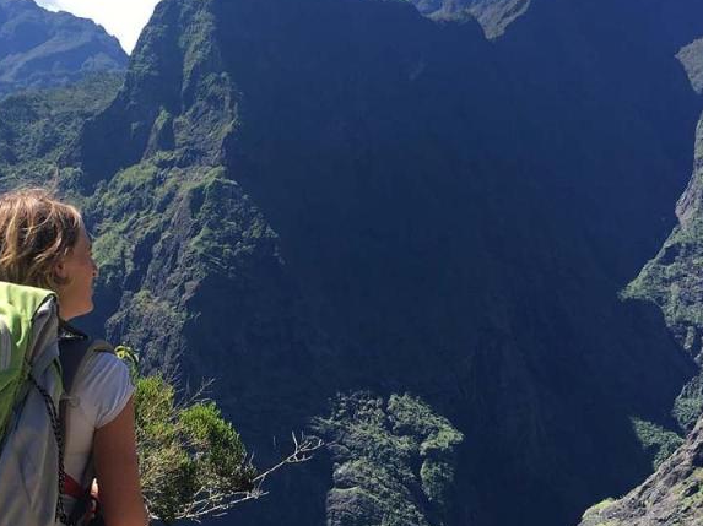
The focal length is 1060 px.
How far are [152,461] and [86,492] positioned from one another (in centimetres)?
592

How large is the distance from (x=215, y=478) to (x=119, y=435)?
707 centimetres

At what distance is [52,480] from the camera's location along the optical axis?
2.22 metres

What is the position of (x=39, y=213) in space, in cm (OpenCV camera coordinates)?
(-78, -12, 259)

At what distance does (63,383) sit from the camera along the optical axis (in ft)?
7.77

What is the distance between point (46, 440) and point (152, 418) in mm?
6981

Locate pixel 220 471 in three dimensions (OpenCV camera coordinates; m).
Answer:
(-1.20, 1.90, 9.43)

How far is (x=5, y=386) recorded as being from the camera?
2.22 meters

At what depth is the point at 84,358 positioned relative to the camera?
7.81 ft

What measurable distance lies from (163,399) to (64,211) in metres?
7.18

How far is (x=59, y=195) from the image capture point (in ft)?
9.69

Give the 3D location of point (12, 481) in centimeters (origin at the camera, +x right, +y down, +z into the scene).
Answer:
(-72, 46, 216)

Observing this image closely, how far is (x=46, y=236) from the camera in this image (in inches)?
102

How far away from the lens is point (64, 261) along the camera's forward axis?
2577 mm

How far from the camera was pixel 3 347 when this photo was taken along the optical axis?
7.33 ft

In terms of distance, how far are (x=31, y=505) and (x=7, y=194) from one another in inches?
34.3

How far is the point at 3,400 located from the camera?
2226mm

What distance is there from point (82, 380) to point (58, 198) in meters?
0.67
